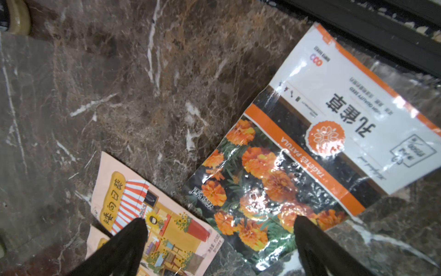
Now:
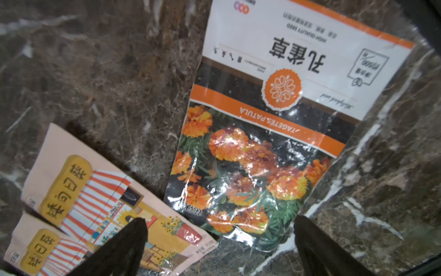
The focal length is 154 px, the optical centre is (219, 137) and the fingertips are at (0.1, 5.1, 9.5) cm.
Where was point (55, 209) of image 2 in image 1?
[108, 217]
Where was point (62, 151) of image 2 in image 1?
[108, 171]
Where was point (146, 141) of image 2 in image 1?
[160, 167]
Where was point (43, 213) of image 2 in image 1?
[101, 221]
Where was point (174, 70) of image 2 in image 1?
[172, 115]
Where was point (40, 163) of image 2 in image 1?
[98, 182]
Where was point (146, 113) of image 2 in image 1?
[158, 147]
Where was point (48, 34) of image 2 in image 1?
[104, 106]
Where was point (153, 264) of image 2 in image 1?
[177, 267]
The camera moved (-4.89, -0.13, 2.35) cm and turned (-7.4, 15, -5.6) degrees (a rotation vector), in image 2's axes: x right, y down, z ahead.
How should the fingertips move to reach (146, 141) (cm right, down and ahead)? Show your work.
In image 1: (160, 167)
Lens distortion: small
Without the rotation = (160, 167) rotated by (7.4, -15, 5.6) degrees = (107, 141)
Disparity in x = 107 − 146 = -39 px
Pixels from centre = 107 − 219 = -112 px
Depth = (focal length × move right − pixels from centre × move ahead) ÷ disparity = (154 × (-4.89) − (-112) × 2.35) ÷ (-39) = (-753.06 − (-263.2)) ÷ (-39) = -489.86 ÷ (-39) = 12.6 cm
Right of the camera = (x − centre x) × depth ÷ focal length = (146 − 219) × 12.6 ÷ 154 = -6.0 cm
Down from the camera = (y − centre y) × depth ÷ focal length = (141 − 137) × 12.6 ÷ 154 = 0.3 cm
From the fingertips = (right, down, depth) − fingertips = (-6.0, 0.3, 12.6) − (0.1, 5.1, 9.5) = (-6.1, -4.8, 3.1) cm
Between the fingers? no
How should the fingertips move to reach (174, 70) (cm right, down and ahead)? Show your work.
In image 1: (172, 115)
Lens distortion: small
Without the rotation = (172, 115) rotated by (7.4, -15, 5.6) degrees = (124, 82)
Disparity in x = 124 − 174 = -50 px
Pixels from centre = 124 − 219 = -95 px
Depth = (focal length × move right − pixels from centre × move ahead) ÷ disparity = (154 × (-4.89) − (-95) × 2.35) ÷ (-50) = (-753.06 − (-223.25)) ÷ (-50) = -529.81 ÷ (-50) = 10.6 cm
Right of the camera ≈ -3.1 cm
Down from the camera ≈ -4.3 cm
From the fingertips = (right, down, depth) − fingertips = (-3.1, -4.3, 10.6) − (0.1, 5.1, 9.5) = (-3.2, -9.4, 1.1) cm
Between the fingers? no
